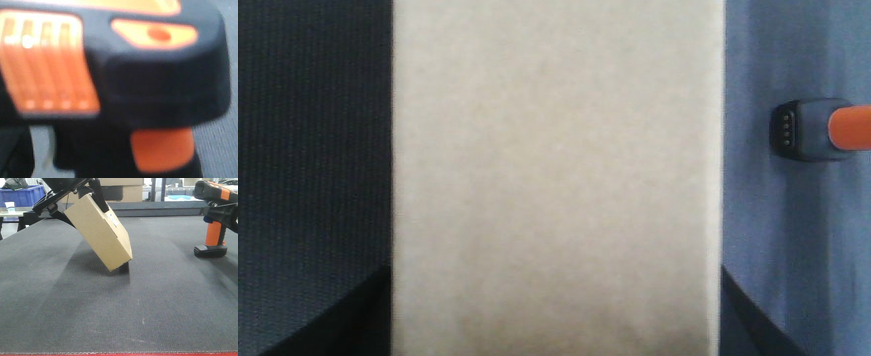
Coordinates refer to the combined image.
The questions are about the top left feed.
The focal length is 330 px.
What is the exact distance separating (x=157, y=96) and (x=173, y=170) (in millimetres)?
46

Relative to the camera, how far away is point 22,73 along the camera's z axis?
8.0cm

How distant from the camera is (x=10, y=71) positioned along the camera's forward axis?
80 mm

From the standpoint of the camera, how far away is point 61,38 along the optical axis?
0.08 m

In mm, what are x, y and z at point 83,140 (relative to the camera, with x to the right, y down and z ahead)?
(-12, 17, 113)

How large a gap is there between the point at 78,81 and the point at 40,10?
0.069ft

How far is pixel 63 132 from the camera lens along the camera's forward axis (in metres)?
0.11

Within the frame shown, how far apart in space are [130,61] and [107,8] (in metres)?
0.02

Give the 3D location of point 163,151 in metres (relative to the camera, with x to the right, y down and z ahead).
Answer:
(0.016, 0.022, 0.116)

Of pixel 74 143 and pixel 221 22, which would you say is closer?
pixel 221 22

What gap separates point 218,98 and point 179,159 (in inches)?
1.54

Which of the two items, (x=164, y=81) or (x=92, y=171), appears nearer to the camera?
(x=164, y=81)

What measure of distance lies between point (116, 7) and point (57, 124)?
3.5 cm

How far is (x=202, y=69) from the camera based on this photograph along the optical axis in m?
0.08

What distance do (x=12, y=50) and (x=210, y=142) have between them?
0.23 metres

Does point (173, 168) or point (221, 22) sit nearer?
point (221, 22)

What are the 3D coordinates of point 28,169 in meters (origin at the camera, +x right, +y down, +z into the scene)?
(-0.039, 0.034, 0.146)

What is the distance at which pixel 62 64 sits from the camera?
0.08 meters

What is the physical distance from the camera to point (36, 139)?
33.4 centimetres

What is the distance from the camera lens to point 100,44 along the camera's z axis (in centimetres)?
7.9

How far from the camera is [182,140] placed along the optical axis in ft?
0.39
